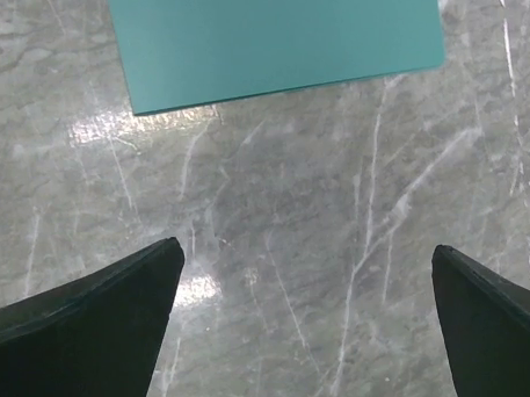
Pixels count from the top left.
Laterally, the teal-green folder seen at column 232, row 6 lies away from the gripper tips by 2.3 in to the left.
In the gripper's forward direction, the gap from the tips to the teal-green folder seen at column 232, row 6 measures 8.7 in.
